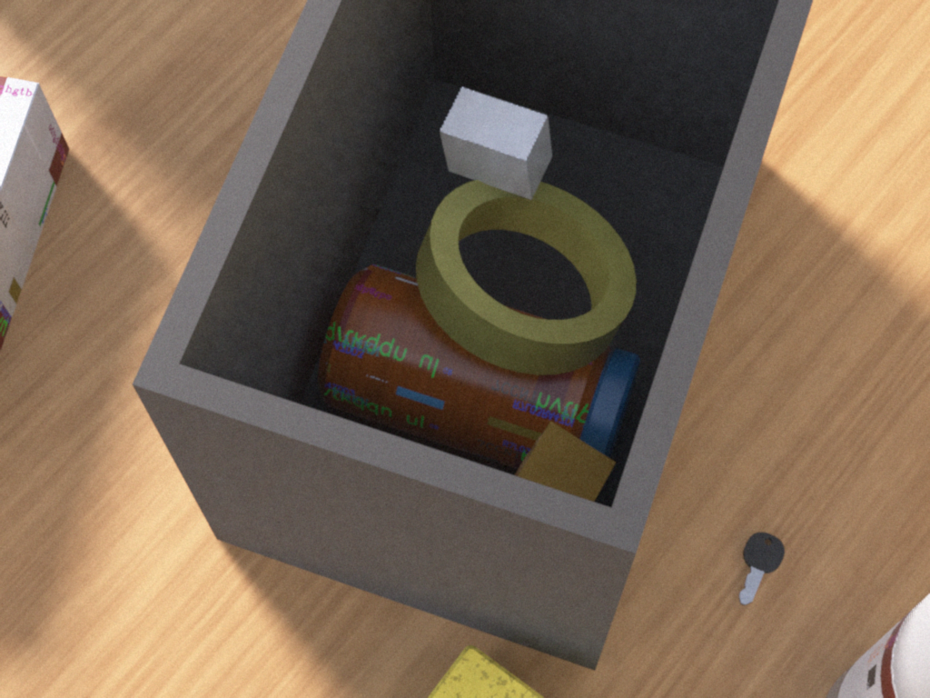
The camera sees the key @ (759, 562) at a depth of 32.2 inches.
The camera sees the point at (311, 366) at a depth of 33.5 inches.
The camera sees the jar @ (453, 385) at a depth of 30.7 inches.
